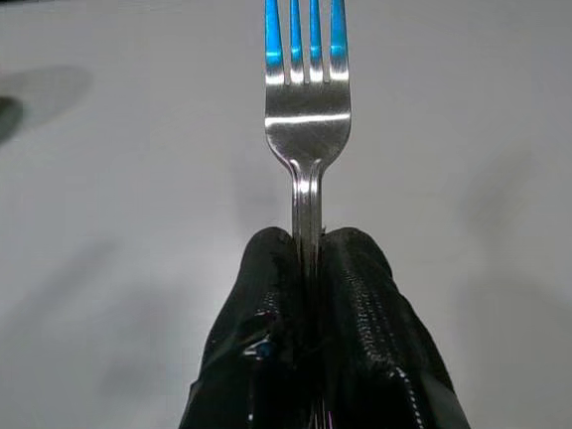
closest between the surface at (420, 206) and the fork: the fork
camera range to the surface at (122, 428): 6.0 inches
range to the surface at (333, 91): 4.5 inches
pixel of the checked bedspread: no checked bedspread in view
